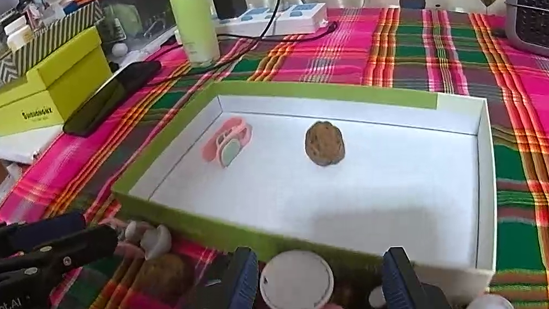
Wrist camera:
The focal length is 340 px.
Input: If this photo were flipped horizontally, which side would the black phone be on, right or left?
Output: right
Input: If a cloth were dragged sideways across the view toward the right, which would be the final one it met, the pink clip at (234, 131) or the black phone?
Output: the pink clip
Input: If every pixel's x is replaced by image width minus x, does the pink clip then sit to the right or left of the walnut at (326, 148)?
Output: right
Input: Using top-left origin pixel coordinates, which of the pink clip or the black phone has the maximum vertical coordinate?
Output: the pink clip
